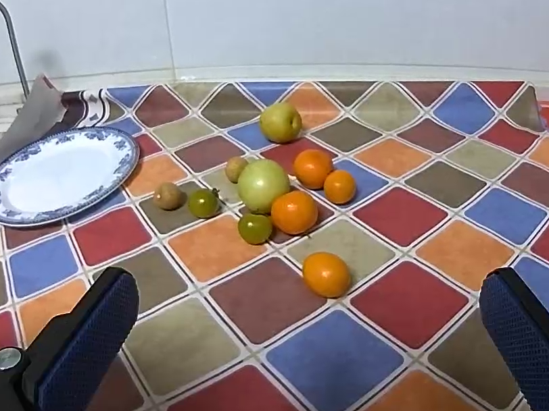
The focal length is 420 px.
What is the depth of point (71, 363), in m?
0.068
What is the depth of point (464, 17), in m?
0.533
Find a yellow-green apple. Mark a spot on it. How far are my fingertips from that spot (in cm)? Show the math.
Where the fingertips would meet: at (312, 261), depth ≈ 12.9 cm
Yellow-green apple: at (281, 121), depth ≈ 48.6 cm
Ahead = object depth − fingertip depth = 48.6 − 12.9 = 35.7 cm
Right of the fingertips ≈ -3.3 cm
Down from the fingertips ≈ -6.6 cm
Distance = √(ahead² + right² + down²) = √(35.7² + (-3.3)² + (-6.6)²) = 36.5 cm
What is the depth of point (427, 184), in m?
0.421
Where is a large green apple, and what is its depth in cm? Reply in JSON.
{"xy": [263, 185], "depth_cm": 37.0}
